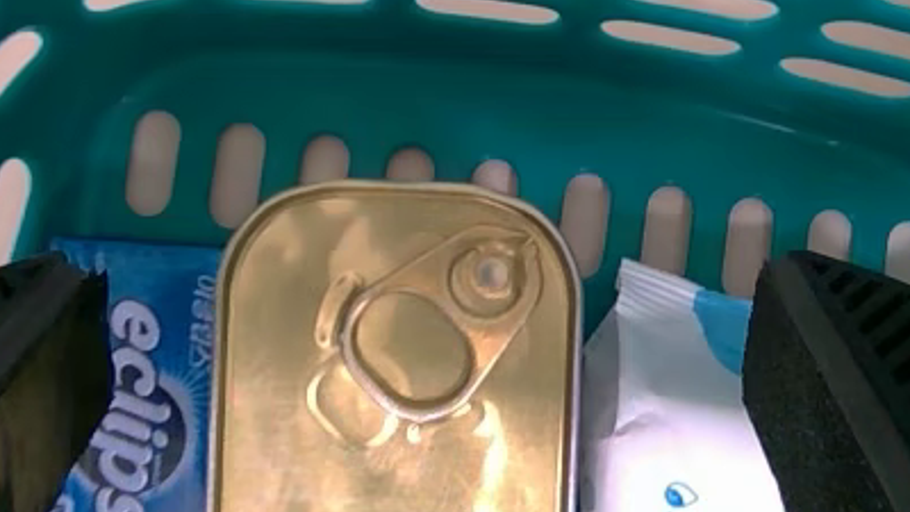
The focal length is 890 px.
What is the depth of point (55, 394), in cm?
10.0
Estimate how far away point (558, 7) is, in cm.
15.6
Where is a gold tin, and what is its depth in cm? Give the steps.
Pixel: (401, 326)
Opposite edges: (210, 467), (574, 481)
Size in the image = √((574 − 210)² + (481 − 467)²) = 364 px
True size ≈ 5.7 cm
Distance from the camera = focal length × true size / size in the image = 890 × 5.7 / 364 = 13.9 cm
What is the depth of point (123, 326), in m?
0.16
